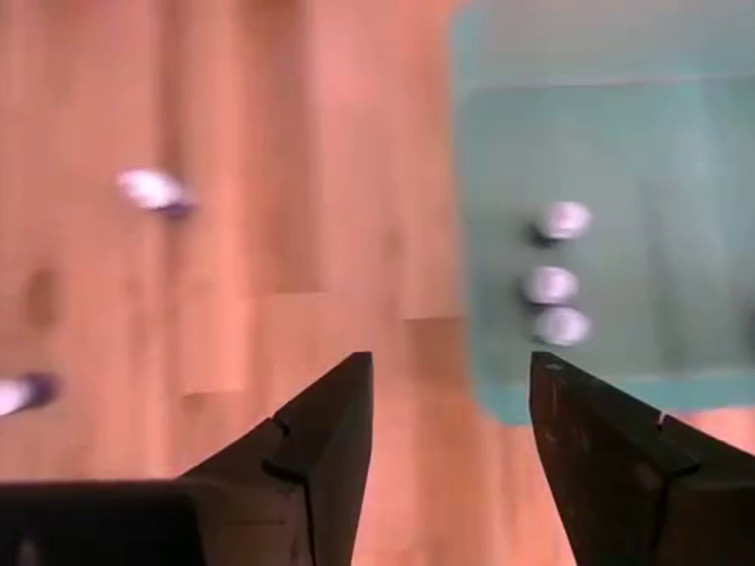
**Question:** Which vertical rule-of-thirds line is the small bottle at (562, 323) farther from: left or right?
a. right
b. left
**Answer:** b

**Question:** Gripper's leading side when heading for the small bottle at (562, 323), camera view: left or right?
a. right
b. left
**Answer:** a

